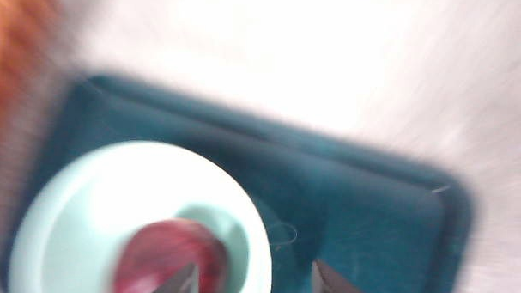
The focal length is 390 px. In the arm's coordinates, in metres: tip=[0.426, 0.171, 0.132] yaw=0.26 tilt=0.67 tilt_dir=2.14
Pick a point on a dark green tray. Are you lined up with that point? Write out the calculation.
Dark green tray: at (384, 217)
Spot straight below the gripper: (293, 280)
Error right in the picture ≈ 0.050 m
Error up in the picture ≈ 0.034 m
Picture right, in the arm's axes = (cos(yaw), sin(yaw)) = (cos(0.26), sin(0.26)) = (0.966, 0.257)
Picture up, in the arm's axes = (-sin(yaw), cos(yaw)) = (-0.257, 0.966)
Move = error right * picture right + error up * picture up = 0.050 * (0.966, 0.257) + 0.034 * (-0.257, 0.966) = (0.040, 0.046) m
Target = tip + move = (0.426, 0.171) + (0.040, 0.046) = (0.466, 0.217) m
Distance to move = sqrt(0.040^2 + 0.046^2) = 0.061 m
Lined up (within 0.02 m)? 0.061 >= 0.02, so no
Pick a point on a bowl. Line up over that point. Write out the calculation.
Bowl: at (121, 187)
Spot straight below the gripper: (293, 280)
Error right in the picture ≈ -0.088 m
Error up in the picture ≈ 0.047 m
Picture right, in the arm's axes = (cos(yaw), sin(yaw)) = (cos(0.26), sin(0.26)) = (0.966, 0.257)
Picture up, in the arm's axes = (-sin(yaw), cos(yaw)) = (-0.257, 0.966)
Move = error right * picture right + error up * picture up = -0.088 * (0.966, 0.257) + 0.047 * (-0.257, 0.966) = (-0.097, 0.023) m
Target = tip + move = (0.426, 0.171) + (-0.097, 0.023) = (0.329, 0.194) m
Distance to move = sqrt((-0.097)^2 + 0.023^2) = 0.100 m
Lined up before the move (within 0.02 m)? 0.100 >= 0.02, so no
